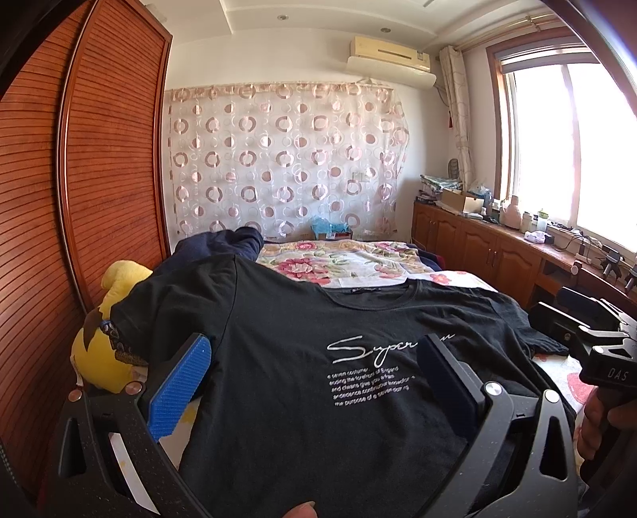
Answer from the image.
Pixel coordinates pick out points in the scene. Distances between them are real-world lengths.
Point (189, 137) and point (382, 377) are 229.4 cm apart.
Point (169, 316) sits 24.5 cm from the camera.
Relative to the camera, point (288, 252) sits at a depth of 142.7 cm.
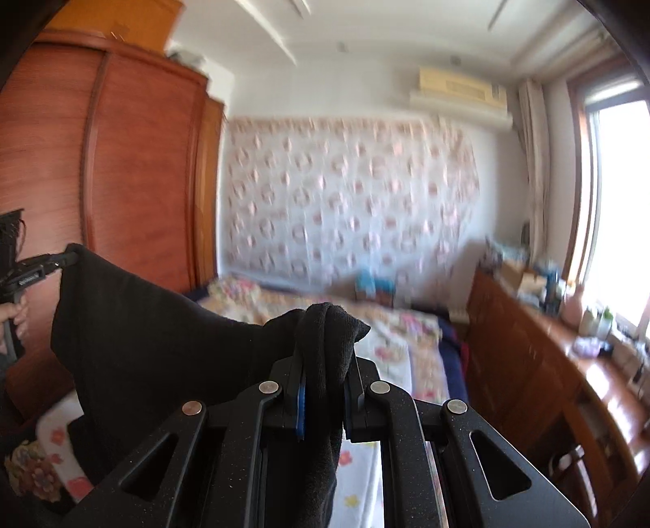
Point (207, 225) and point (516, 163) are 288.7 cm apart.
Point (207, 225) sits 223.7 cm from the camera.
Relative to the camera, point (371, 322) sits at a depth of 138.6 cm.
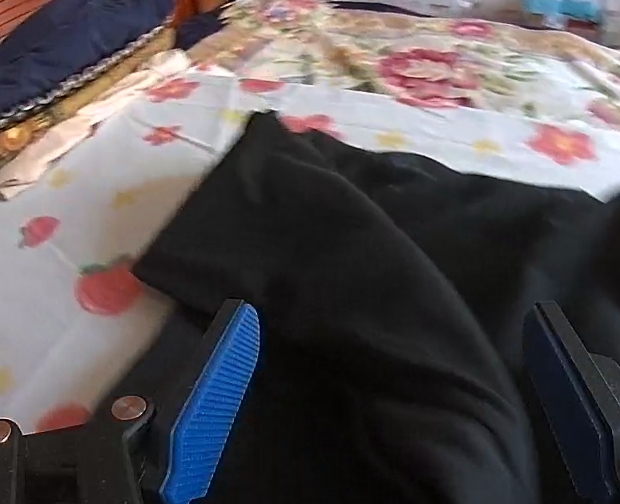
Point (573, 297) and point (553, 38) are 132.6 cm apart.
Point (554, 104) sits 98.0 cm from the camera.
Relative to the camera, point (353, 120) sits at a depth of 45.9 cm.
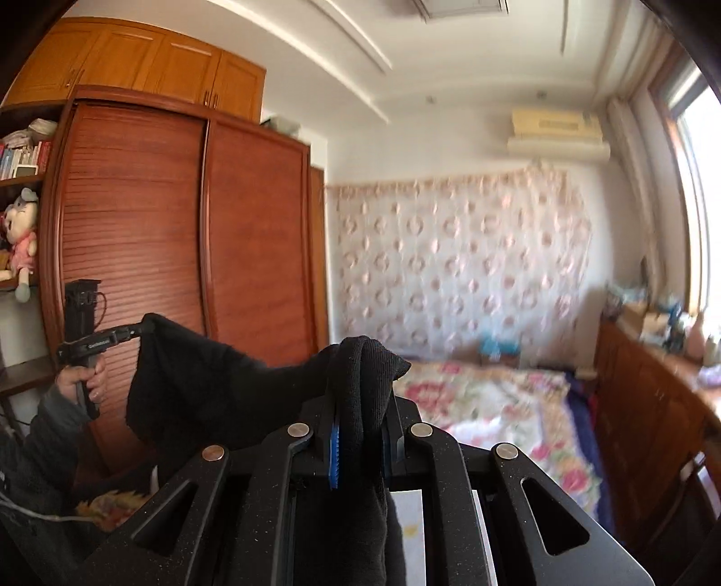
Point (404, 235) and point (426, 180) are 51.0 cm apart.
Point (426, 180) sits 211.6 cm from the camera.
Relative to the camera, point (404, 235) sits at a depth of 227.6 cm.
